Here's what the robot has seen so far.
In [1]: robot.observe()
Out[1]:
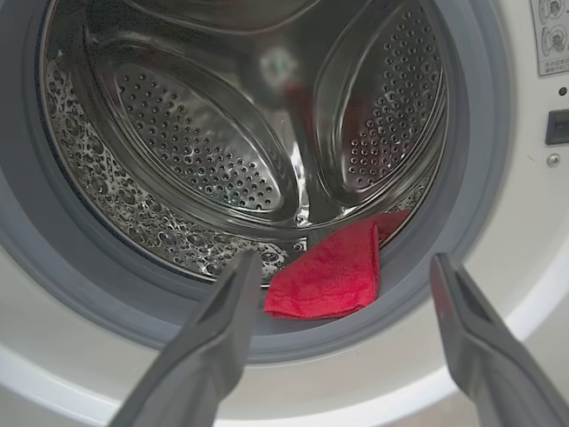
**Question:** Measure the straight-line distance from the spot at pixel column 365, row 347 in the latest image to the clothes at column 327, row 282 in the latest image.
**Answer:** about 0.059m

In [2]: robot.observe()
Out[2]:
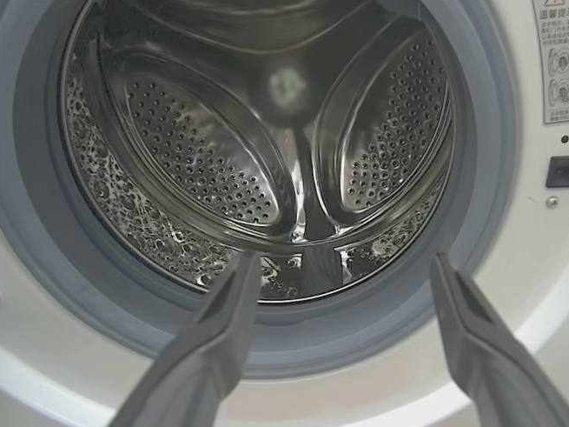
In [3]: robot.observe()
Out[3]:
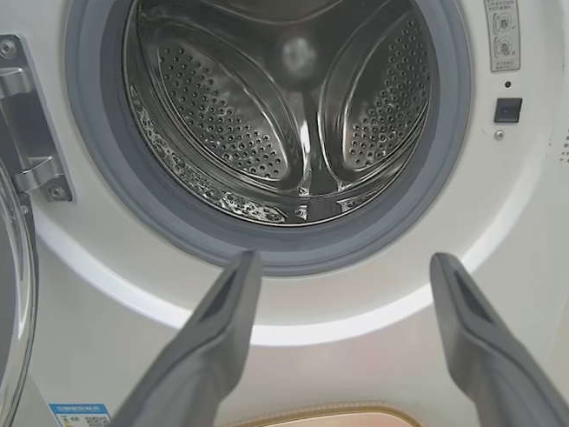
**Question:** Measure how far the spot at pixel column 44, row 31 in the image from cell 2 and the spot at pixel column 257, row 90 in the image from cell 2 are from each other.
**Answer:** about 0.350m

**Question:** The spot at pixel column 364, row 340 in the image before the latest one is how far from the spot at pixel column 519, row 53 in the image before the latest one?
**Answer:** about 0.219m

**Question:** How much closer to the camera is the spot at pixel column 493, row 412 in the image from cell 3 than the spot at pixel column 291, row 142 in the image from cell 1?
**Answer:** 0.573m

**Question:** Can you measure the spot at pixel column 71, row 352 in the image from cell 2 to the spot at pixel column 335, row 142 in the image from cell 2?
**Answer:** about 0.432m

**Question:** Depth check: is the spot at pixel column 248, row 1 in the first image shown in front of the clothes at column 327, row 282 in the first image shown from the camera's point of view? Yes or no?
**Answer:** no

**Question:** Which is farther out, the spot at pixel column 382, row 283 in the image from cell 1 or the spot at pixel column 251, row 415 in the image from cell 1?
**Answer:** the spot at pixel column 251, row 415 in the image from cell 1

